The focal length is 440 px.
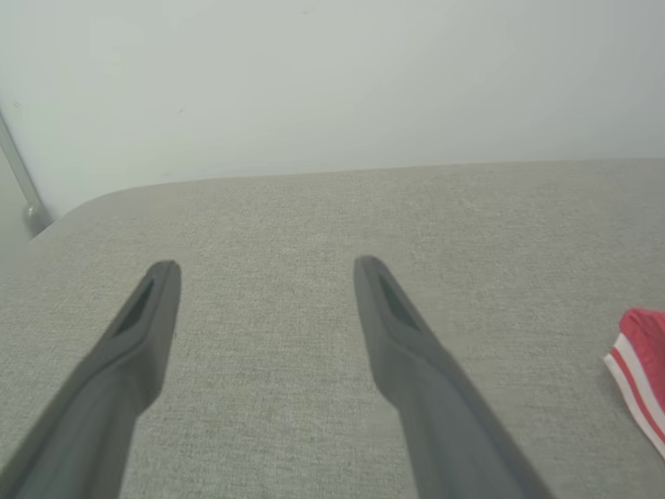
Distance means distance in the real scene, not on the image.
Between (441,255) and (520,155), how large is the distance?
425 mm

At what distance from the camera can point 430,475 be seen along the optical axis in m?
0.068

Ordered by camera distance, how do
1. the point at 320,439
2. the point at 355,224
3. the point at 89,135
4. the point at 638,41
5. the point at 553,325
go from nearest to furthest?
1. the point at 320,439
2. the point at 553,325
3. the point at 355,224
4. the point at 638,41
5. the point at 89,135

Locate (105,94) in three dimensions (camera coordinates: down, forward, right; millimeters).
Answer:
(-259, 691, -376)

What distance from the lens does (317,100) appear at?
0.665 meters

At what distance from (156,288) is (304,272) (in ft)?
0.789

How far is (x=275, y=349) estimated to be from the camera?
0.270 metres

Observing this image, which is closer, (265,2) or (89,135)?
(265,2)

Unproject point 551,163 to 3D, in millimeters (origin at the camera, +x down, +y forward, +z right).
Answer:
(-90, 477, 228)

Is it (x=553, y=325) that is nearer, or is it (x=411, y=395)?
(x=411, y=395)

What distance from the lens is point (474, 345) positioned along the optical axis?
0.262 meters

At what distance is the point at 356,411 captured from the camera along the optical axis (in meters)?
0.233

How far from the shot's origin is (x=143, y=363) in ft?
0.263

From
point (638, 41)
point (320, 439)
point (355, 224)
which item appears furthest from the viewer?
point (638, 41)

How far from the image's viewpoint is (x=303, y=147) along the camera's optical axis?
0.707 meters

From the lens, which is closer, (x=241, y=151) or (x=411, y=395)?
(x=411, y=395)

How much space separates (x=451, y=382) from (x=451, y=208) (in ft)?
1.124

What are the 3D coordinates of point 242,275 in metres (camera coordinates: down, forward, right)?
(0.020, 0.334, -0.068)

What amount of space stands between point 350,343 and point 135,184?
658 mm

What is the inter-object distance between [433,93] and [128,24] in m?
0.466

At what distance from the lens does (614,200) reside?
1.284 feet

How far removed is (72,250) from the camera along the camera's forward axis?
0.405 m

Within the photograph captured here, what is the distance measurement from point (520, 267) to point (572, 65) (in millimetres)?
436
